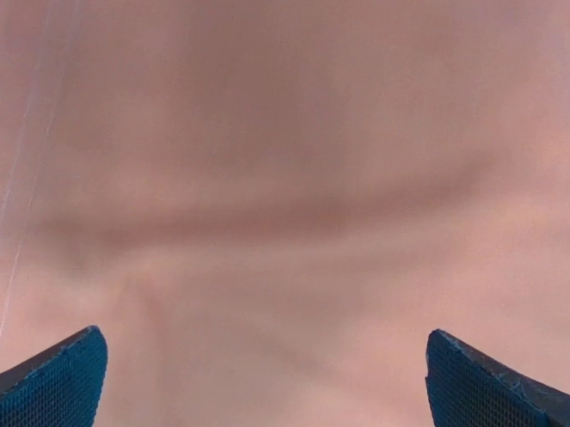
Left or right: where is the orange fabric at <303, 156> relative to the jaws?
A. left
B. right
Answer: B
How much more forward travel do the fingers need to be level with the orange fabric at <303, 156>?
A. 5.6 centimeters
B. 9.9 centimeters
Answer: A
